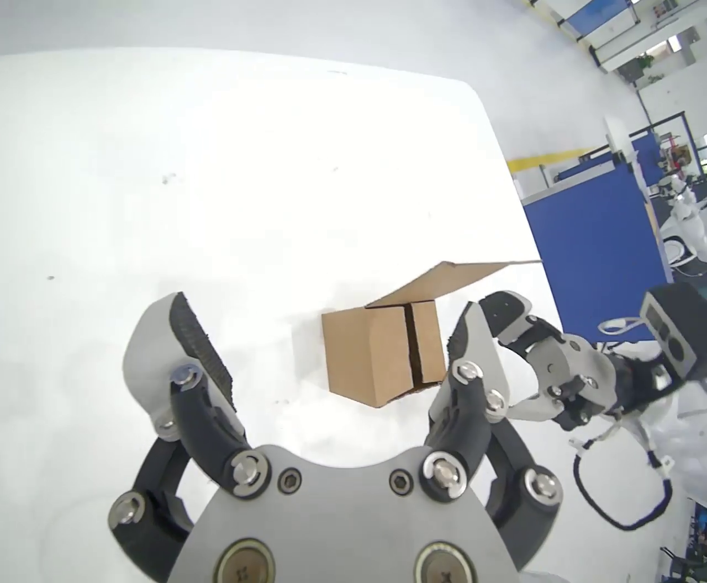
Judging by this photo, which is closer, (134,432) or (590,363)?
(134,432)

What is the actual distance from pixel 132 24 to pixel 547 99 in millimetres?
3766

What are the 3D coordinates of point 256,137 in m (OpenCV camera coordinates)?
(-0.090, -0.167, 0.268)

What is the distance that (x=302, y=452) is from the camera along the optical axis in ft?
0.798

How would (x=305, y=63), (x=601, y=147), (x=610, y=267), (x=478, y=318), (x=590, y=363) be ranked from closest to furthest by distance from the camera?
(x=478, y=318) < (x=590, y=363) < (x=305, y=63) < (x=610, y=267) < (x=601, y=147)

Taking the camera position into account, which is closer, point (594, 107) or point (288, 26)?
point (288, 26)

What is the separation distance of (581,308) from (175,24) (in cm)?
199.1

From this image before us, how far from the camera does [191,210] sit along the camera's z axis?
0.226 metres

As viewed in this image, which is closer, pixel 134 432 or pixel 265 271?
pixel 134 432

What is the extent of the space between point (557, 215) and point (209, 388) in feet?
4.055

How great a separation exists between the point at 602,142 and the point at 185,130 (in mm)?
5365

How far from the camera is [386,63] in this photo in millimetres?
1563

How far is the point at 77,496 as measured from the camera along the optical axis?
15.8 cm

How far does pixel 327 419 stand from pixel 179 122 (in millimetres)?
312

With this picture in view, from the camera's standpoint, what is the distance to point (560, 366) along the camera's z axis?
23.0cm

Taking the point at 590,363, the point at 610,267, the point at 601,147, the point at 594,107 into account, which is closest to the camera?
the point at 590,363

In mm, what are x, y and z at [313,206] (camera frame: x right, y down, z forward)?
(-34, -101, 290)

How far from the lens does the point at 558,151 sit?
2624mm

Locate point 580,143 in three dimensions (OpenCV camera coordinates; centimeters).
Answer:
(290.0, -190.6, 300.7)

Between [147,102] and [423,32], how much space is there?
248.7cm

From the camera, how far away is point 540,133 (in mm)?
2443

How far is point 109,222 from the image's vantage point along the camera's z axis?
0.192 m

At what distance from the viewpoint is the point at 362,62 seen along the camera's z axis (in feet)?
4.813
